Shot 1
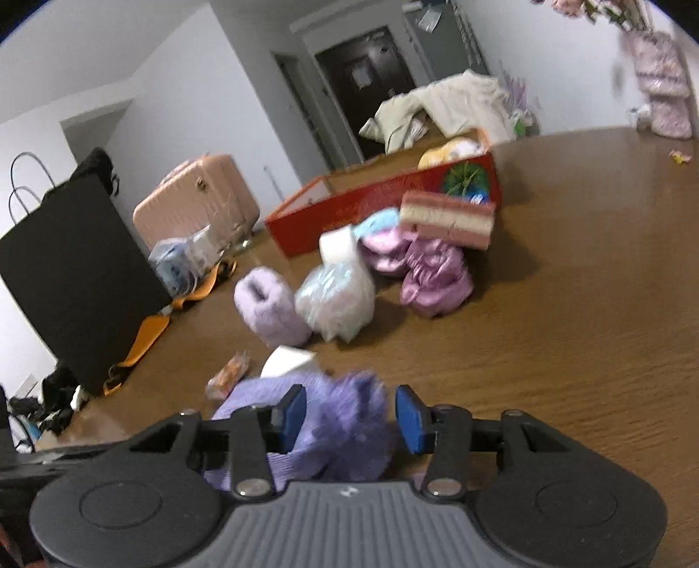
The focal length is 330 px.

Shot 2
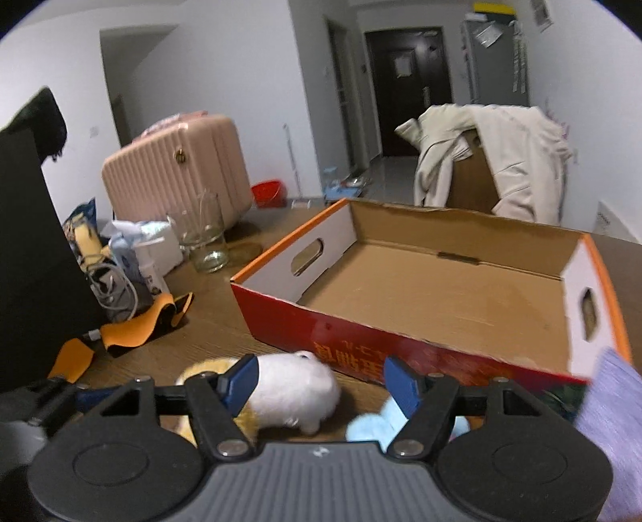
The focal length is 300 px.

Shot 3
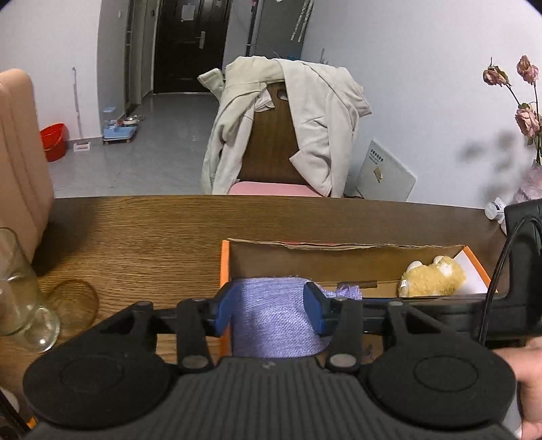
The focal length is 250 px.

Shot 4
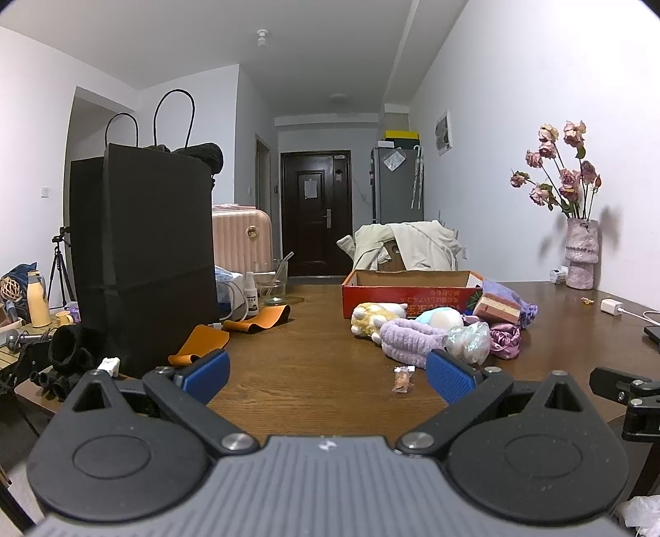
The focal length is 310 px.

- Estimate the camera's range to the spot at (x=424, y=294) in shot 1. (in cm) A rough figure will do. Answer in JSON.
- {"value_cm": 23}
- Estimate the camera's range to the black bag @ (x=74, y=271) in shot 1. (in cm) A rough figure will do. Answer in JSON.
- {"value_cm": 39}
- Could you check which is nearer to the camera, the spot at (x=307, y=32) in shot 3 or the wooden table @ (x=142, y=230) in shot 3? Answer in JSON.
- {"value": "wooden table @ (x=142, y=230) in shot 3"}
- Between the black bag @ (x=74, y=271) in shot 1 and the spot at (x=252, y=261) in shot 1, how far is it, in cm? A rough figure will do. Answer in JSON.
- {"value_cm": 33}
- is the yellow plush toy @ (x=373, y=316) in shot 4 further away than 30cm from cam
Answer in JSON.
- {"value": true}
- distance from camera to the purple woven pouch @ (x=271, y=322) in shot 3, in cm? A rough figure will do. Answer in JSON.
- {"value_cm": 20}
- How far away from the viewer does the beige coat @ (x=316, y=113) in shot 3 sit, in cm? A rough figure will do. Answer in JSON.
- {"value_cm": 81}
